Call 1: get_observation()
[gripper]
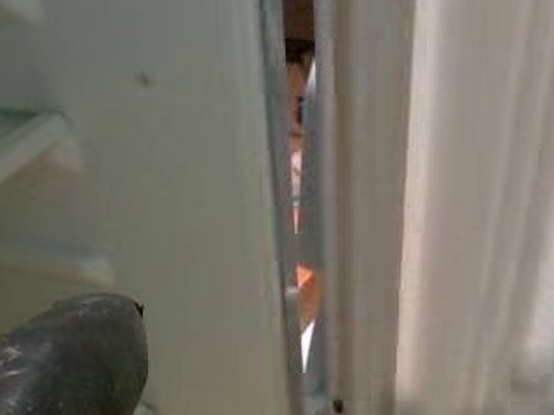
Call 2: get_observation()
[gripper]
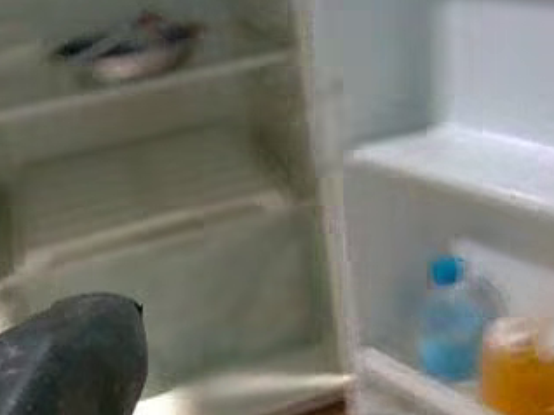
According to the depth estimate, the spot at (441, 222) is 64.8 centimeters from the camera.
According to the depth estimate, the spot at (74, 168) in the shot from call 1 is 29.9 centimeters from the camera.
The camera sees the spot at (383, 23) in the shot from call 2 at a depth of 57.2 centimeters.
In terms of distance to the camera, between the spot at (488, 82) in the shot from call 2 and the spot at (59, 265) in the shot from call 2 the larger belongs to the spot at (59, 265) in the shot from call 2.
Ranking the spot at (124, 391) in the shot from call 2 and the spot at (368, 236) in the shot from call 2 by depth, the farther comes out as the spot at (368, 236) in the shot from call 2.
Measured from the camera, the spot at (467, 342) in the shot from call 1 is 23.2 centimeters away.
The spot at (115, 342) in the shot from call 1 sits 9.0 centimeters from the camera.
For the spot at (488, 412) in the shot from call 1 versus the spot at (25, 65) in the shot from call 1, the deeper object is the spot at (25, 65) in the shot from call 1.
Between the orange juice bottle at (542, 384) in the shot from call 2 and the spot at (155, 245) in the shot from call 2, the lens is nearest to the orange juice bottle at (542, 384) in the shot from call 2.
